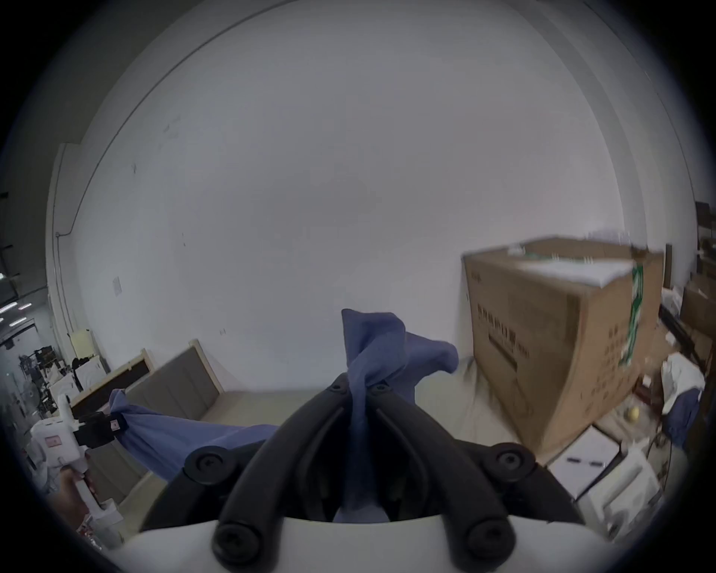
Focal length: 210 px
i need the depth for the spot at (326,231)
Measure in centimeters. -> I'd estimate 84.9cm.
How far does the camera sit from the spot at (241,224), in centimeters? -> Close to 87.8cm.
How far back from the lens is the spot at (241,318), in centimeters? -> The camera is 99.6cm from the spot at (241,318).
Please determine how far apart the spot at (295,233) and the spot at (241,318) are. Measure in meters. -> Roughly 0.540m.
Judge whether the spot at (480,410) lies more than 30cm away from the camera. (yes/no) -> Yes.
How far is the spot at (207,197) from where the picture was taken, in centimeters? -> 86.3cm or so.
